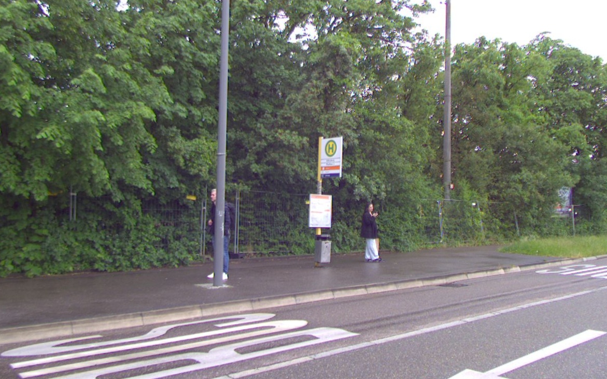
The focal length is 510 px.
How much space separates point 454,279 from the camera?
12.9 m

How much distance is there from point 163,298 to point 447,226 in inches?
634

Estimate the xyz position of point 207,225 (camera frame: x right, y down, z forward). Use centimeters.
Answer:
(-210, 76, 1114)

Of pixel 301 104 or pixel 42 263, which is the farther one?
pixel 301 104

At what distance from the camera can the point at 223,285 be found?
9.96 metres

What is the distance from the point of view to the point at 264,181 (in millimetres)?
15080

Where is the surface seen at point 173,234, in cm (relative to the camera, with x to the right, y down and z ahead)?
(-351, 118, 1374)

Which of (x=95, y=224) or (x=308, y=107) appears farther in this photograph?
(x=308, y=107)

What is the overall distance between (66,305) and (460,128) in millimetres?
22348

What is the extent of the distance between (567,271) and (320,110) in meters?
8.93

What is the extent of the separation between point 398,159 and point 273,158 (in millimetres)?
6072

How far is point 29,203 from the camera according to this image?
11573 millimetres

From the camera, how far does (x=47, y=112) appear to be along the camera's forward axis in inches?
381

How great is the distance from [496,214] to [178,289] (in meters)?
20.9

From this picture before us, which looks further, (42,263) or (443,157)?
(443,157)

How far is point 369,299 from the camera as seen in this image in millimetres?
9524

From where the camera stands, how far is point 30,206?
11234 mm

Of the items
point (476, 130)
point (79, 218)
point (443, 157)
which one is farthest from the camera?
point (476, 130)

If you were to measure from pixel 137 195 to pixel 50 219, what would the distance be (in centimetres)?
225

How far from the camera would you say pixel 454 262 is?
15007 millimetres

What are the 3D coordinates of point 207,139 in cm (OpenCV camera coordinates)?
(-256, -129, 1365)

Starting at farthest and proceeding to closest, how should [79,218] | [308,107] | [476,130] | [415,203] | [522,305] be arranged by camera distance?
[476,130]
[415,203]
[308,107]
[79,218]
[522,305]

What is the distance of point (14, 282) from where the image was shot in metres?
9.84
